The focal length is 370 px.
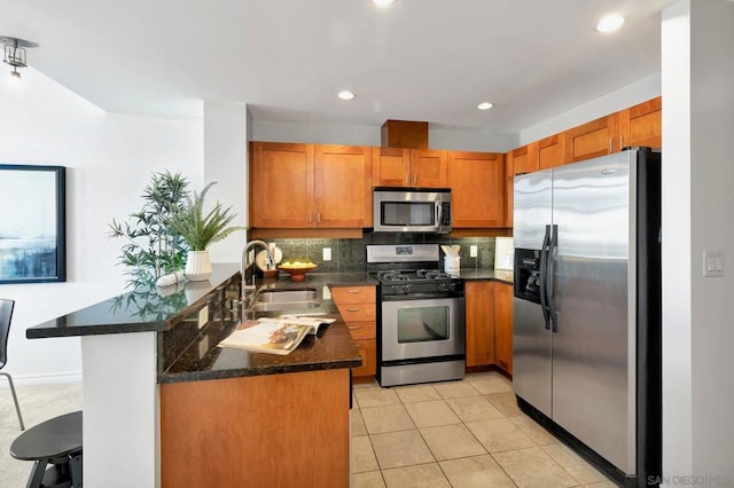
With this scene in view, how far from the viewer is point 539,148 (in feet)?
10.6

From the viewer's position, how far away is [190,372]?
1.18m

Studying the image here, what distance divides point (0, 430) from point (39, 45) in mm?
2512

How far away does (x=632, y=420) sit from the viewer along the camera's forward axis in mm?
1846

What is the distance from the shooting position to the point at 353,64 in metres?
2.35

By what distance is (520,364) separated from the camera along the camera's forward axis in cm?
270

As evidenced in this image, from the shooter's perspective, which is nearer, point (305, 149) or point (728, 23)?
point (728, 23)

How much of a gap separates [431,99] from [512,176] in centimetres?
127

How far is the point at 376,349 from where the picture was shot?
128 inches

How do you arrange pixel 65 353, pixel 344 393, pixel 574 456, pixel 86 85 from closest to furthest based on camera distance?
pixel 344 393 < pixel 574 456 < pixel 86 85 < pixel 65 353

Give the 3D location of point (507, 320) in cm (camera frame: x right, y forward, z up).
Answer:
(125, 324, -68)

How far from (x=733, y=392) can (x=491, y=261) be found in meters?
2.50

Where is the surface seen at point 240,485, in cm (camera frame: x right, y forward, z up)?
(-42, 122, -81)

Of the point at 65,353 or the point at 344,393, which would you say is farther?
the point at 65,353

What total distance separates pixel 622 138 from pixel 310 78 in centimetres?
217

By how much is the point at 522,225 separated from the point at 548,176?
0.40m

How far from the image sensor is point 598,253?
1.99 m

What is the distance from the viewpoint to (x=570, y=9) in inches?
69.3

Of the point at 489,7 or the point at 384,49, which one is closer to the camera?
the point at 489,7

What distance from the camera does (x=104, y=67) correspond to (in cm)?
239

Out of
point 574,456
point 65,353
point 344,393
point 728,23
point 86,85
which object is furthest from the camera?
point 65,353

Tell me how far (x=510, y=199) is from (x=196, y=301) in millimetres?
3193

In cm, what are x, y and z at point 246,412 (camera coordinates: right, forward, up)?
(-41, 123, -57)
